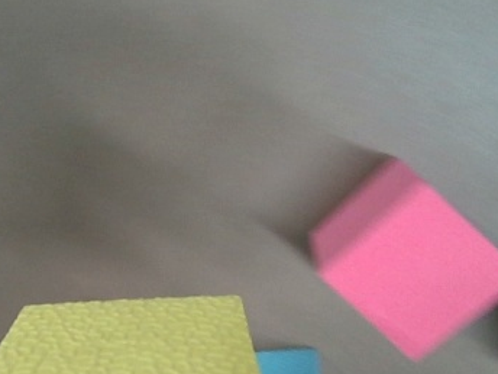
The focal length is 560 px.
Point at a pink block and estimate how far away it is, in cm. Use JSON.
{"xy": [395, 250], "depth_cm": 23.8}
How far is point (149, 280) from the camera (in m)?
0.328
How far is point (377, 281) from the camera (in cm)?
24.4
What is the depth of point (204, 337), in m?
0.129
